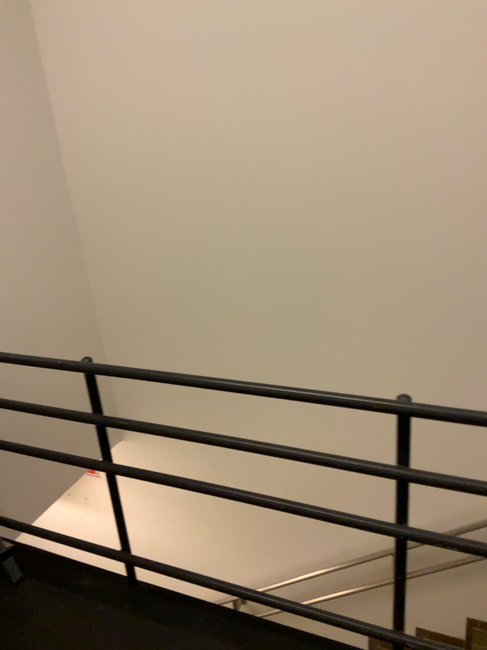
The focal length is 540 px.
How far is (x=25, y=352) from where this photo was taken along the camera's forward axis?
2.70m

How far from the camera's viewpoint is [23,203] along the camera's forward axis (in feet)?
8.57

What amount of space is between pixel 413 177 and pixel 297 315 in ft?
2.77

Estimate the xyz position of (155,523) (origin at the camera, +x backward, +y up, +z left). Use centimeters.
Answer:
(-378, -144, 62)

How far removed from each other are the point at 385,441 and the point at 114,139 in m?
2.07

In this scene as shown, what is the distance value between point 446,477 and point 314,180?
4.83 feet

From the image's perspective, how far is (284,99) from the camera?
7.54 ft

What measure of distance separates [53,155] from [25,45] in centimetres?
51

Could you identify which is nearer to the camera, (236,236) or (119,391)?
(236,236)

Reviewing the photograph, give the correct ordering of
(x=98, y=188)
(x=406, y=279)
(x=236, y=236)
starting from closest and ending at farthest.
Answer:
(x=406, y=279) < (x=236, y=236) < (x=98, y=188)

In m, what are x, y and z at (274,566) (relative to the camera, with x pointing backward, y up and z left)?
(-3.36, -1.55, -0.20)

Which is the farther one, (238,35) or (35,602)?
(238,35)

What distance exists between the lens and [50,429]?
112 inches

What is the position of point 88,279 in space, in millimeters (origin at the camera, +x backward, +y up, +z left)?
(-3092, 222, 885)

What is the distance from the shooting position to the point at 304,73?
2225mm

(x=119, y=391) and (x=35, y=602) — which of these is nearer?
(x=35, y=602)

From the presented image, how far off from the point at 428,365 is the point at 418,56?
1305 millimetres

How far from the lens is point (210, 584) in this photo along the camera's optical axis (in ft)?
6.36

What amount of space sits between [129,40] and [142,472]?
1960mm

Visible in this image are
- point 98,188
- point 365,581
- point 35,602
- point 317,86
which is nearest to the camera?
point 35,602

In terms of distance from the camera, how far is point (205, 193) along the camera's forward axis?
2619mm

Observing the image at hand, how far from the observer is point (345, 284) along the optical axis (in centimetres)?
250

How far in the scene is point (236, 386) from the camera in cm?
137
